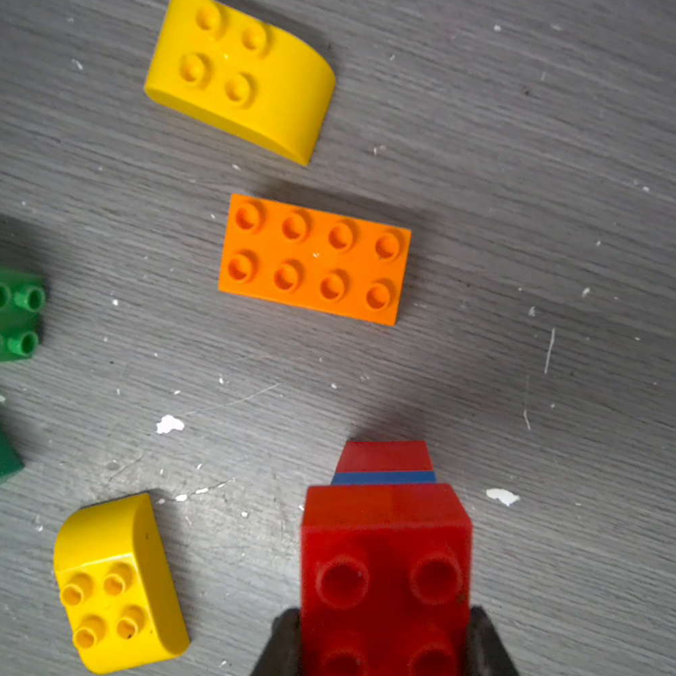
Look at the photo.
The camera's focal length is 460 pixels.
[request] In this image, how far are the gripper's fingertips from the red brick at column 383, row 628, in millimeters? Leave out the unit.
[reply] 14
